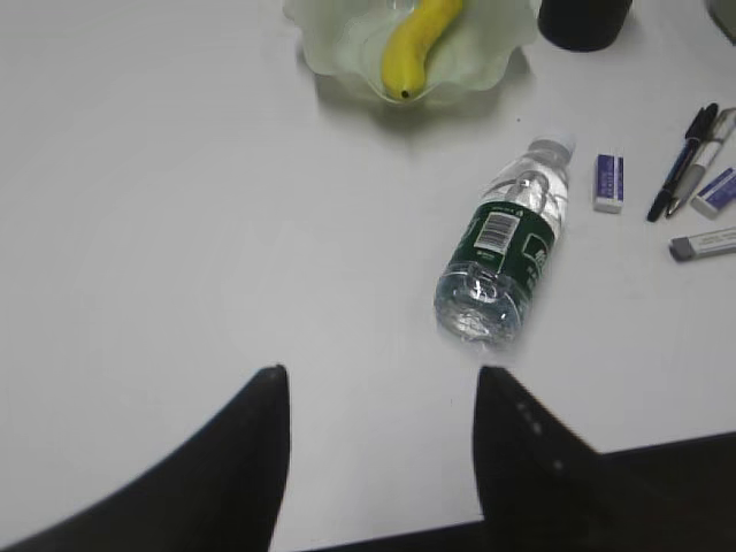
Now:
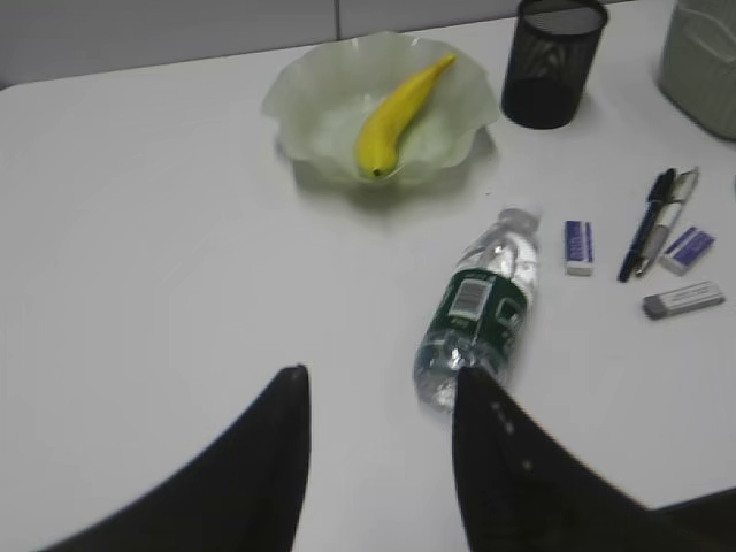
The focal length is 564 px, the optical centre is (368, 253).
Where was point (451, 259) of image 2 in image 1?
[477, 187]
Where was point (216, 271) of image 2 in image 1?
[235, 188]
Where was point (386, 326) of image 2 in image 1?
[407, 253]
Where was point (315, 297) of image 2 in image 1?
[335, 220]
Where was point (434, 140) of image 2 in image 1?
[465, 59]
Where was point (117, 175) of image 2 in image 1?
[131, 79]
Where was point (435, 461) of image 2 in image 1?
[449, 389]
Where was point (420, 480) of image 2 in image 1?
[434, 405]
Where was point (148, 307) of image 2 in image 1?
[166, 221]
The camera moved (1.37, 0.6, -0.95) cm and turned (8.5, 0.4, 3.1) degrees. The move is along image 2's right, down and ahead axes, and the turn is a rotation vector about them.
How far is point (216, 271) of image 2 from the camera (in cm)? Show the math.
In image 1: (235, 188)
Lens distortion: small
Without the rotation = (235, 188) rotated by (-8.5, -0.4, -3.1) degrees = (230, 279)
Shift in x = 230 − 216 = 14 px
Pixels from centre = 230 − 368 = -138 px
Depth = (focal length × move right − pixels from centre × move ahead) / shift = (564 × 1.37 − (-138) × (-0.95)) / 14 = (772.68 − 131.1) / 14 = 641.58 / 14 = 45.8 cm
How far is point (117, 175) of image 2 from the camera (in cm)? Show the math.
In image 1: (131, 79)
Lens distortion: small
Without the rotation = (131, 79) rotated by (-8.5, -0.4, -3.1) degrees = (127, 179)
Shift in x = 127 − 117 = 10 px
Pixels from centre = 127 − 368 = -241 px
Depth = (focal length × move right − pixels from centre × move ahead) / shift = (564 × 1.37 − (-241) × (-0.95)) / 10 = (772.68 − 228.95) / 10 = 543.73 / 10 = 54.4 cm
